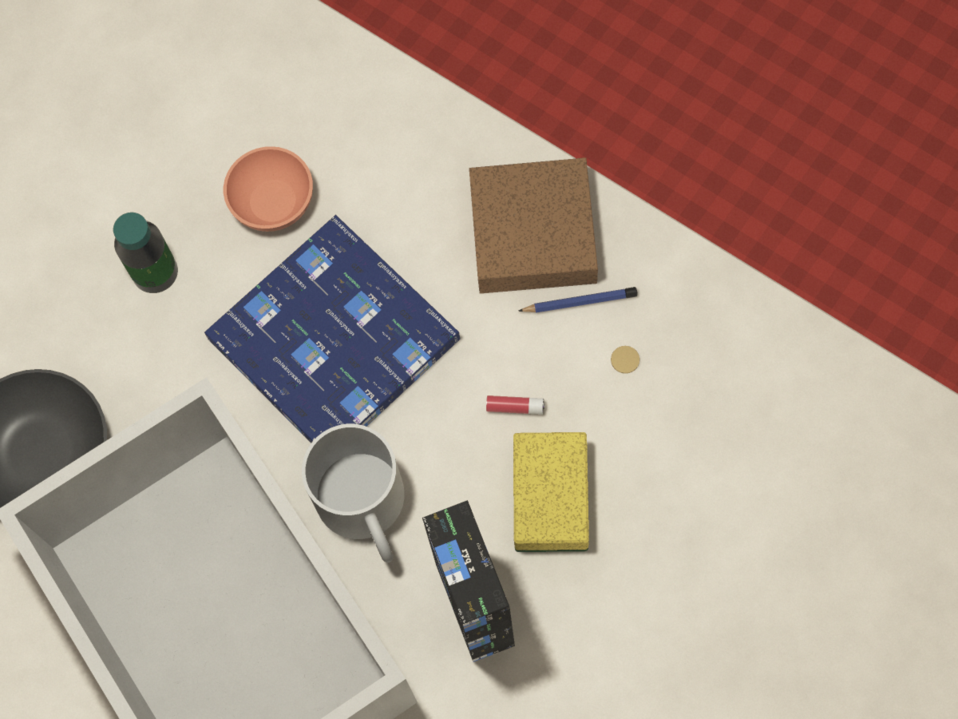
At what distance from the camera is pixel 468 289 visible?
1.626 metres

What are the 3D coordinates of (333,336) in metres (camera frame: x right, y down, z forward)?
(-0.129, -0.020, 1.594)

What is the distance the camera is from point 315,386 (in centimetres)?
157.9

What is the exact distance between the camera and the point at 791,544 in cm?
153.6

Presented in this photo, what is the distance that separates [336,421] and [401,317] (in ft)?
0.363

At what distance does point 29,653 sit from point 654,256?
648mm

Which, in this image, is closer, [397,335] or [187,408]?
[187,408]

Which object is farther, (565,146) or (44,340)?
(565,146)

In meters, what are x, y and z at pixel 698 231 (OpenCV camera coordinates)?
(0.291, -0.170, 2.387)

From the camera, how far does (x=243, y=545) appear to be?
1.553 meters

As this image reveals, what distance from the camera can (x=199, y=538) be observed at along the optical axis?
5.109 ft

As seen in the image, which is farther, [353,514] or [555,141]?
[555,141]

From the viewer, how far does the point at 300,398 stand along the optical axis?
1.576 m

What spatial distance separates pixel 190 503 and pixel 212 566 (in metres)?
0.060

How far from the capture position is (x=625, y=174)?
2419 mm

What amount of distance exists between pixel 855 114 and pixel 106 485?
1.308 m

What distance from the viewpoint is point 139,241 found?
154.7 centimetres
